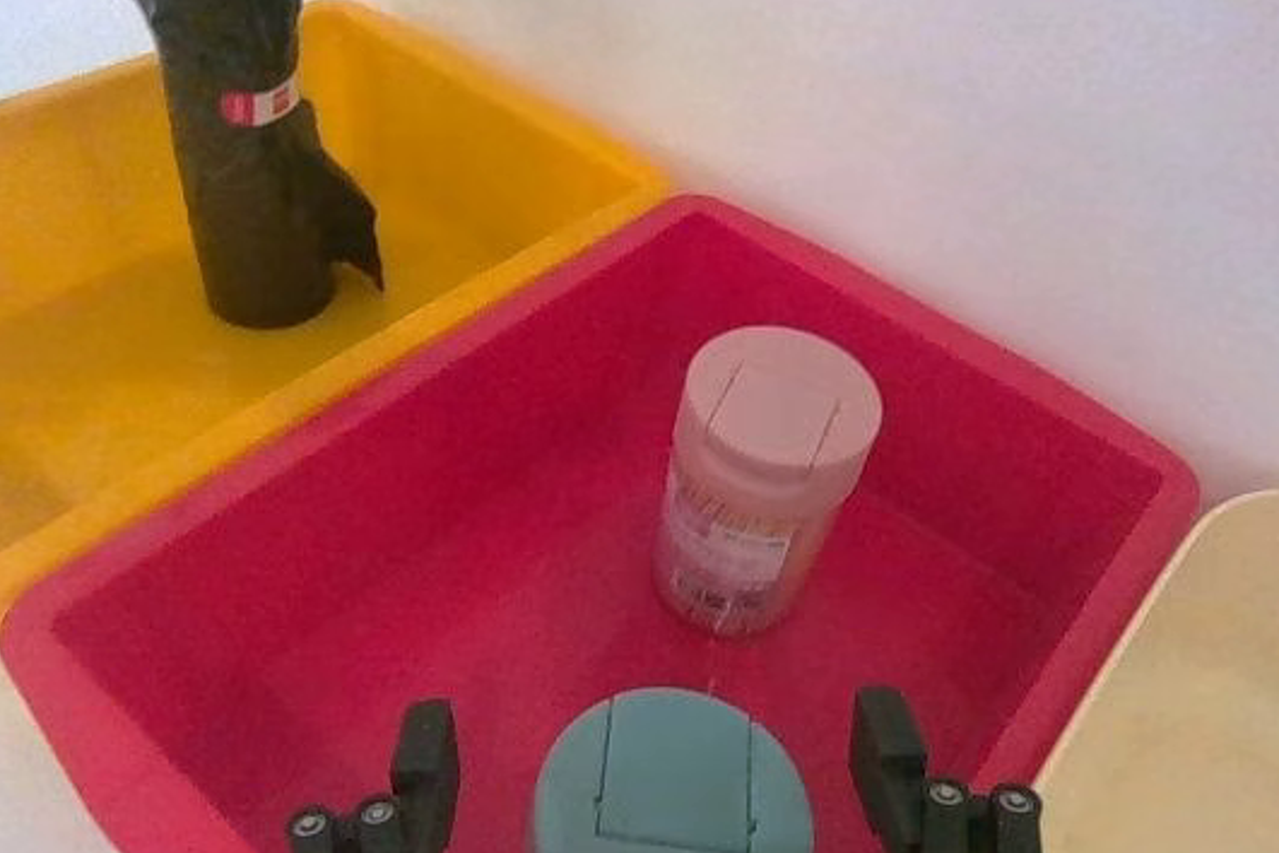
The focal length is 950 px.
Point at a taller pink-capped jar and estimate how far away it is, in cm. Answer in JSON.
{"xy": [764, 478], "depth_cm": 22.7}
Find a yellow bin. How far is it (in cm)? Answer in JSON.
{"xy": [8, 487], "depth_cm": 29.6}
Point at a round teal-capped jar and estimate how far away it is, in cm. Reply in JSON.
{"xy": [673, 806], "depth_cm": 16.4}
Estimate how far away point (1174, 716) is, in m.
0.280
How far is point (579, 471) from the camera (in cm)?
31.6
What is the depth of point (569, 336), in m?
0.287
